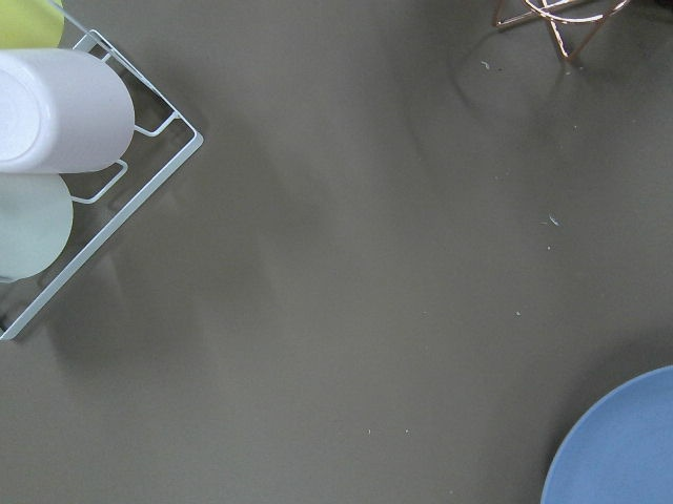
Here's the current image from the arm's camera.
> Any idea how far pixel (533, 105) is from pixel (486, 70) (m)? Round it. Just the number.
0.04
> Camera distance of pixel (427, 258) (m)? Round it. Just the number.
0.36
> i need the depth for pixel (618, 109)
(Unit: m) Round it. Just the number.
0.36
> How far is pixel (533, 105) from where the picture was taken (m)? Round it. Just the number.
0.36
